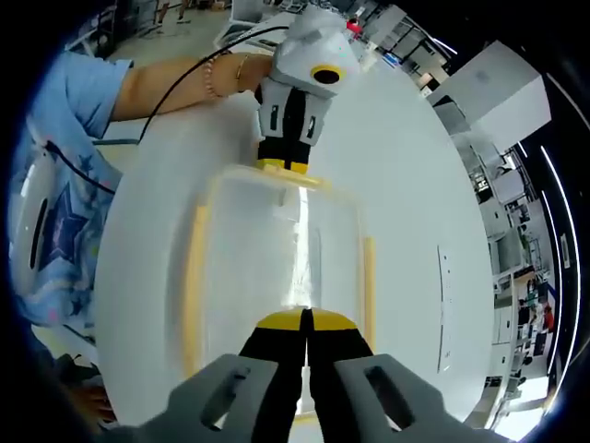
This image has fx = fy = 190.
Distance (the surface at 241,257, the surface at 238,97) (centimeters) = 26.2
spatial distance the surface at 425,311 to the surface at 455,307 (centimeters) = 16.0
the surface at 455,307 distance from viewpoint (centimeters) = 33.8
3D dist the surface at 432,101 to the surface at 210,301 (centimeters) = 370.9
depth to the surface at 217,306 (centimeters) = 16.6
nearer the camera, the surface at 425,311 or the surface at 241,257 = surface at 241,257
which farther the surface at 210,301 vs the surface at 432,101 = surface at 432,101
